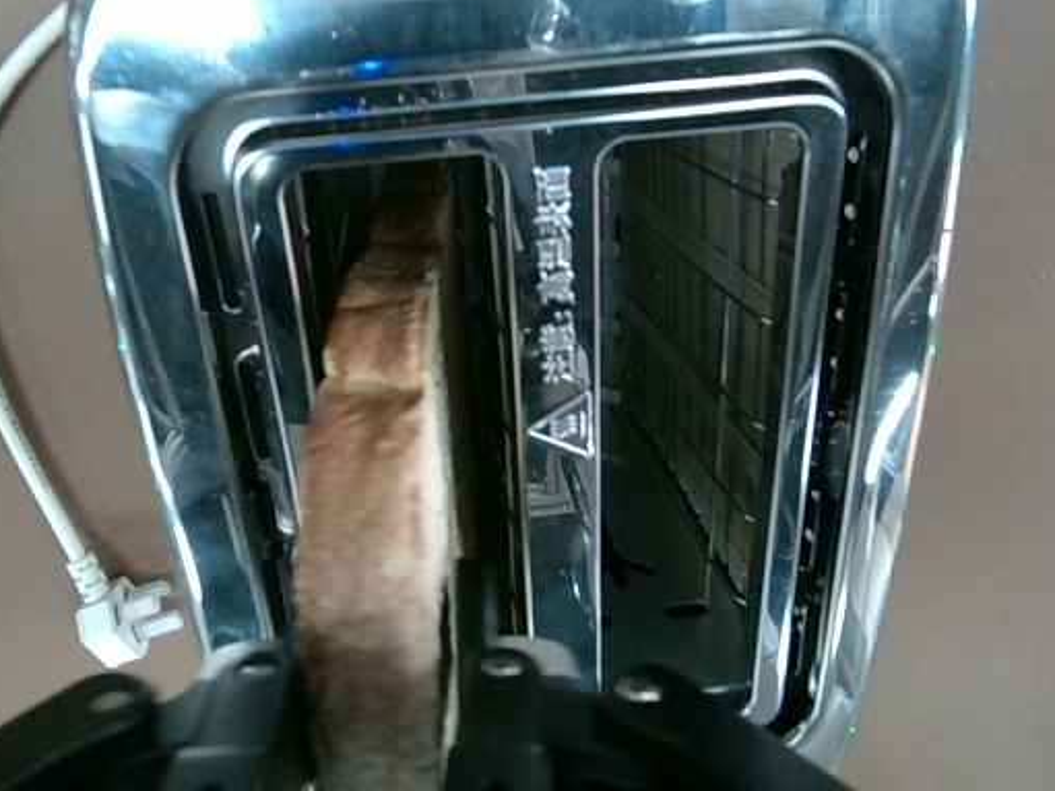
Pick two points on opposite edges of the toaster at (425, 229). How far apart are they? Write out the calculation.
Actual size ~ 14.9 cm
Endpoints: (89, 187), (939, 295)
Size in pixels = sqrt((939 - 89)**2 + (295 - 187)**2) = 857 px
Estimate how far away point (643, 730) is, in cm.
10.3
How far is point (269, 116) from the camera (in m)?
0.12
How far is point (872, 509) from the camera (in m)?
0.17
